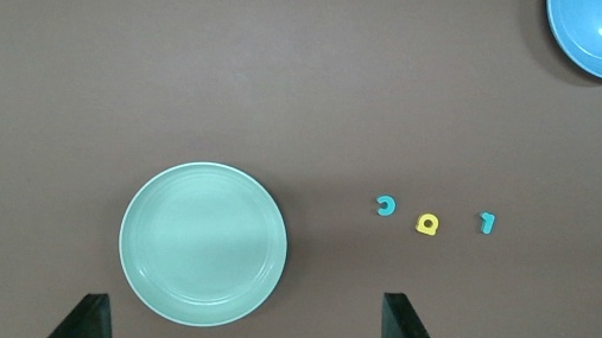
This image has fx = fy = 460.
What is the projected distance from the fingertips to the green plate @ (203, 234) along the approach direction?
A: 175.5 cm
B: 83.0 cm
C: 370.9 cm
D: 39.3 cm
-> D: 39.3 cm
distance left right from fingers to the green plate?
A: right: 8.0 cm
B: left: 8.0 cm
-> B: left: 8.0 cm
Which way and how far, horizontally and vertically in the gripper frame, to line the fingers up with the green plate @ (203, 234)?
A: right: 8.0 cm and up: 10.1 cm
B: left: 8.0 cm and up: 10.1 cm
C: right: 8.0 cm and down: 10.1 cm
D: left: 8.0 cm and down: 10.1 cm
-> D: left: 8.0 cm and down: 10.1 cm
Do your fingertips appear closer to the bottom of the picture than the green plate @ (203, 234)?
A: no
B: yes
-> B: yes
